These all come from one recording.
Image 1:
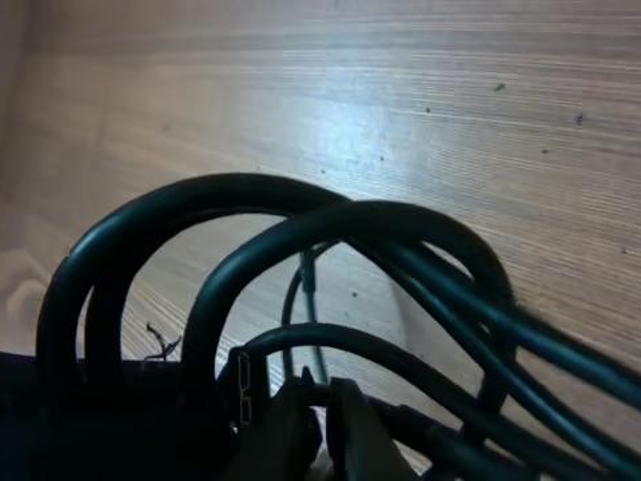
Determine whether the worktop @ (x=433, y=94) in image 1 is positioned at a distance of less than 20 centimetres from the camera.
nope
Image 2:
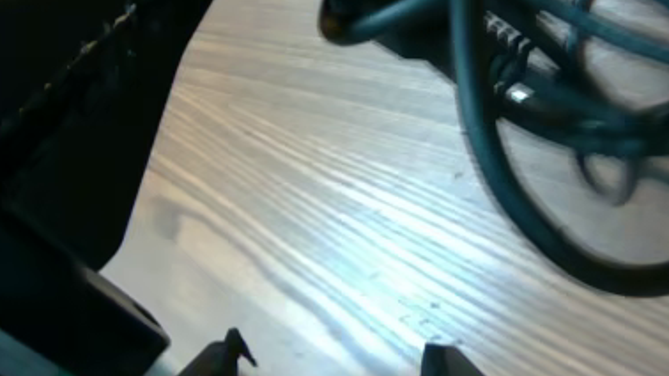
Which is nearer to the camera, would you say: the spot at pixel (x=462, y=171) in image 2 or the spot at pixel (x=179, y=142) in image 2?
the spot at pixel (x=462, y=171) in image 2
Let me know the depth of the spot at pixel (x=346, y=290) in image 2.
roughly 38.3 centimetres
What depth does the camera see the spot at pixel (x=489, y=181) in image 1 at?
roughly 28.0 centimetres
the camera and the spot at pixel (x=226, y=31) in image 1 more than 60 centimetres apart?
nope
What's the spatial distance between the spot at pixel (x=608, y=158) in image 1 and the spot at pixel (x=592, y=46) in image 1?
roughly 6.8 centimetres
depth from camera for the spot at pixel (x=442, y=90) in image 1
roughly 29.9 centimetres
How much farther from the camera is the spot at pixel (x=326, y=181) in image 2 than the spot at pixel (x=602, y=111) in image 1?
12.9 centimetres
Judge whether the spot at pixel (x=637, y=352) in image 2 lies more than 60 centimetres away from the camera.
nope
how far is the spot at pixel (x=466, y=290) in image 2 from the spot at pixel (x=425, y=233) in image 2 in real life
roughly 3.8 centimetres
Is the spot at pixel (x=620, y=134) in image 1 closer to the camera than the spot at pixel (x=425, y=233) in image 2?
yep
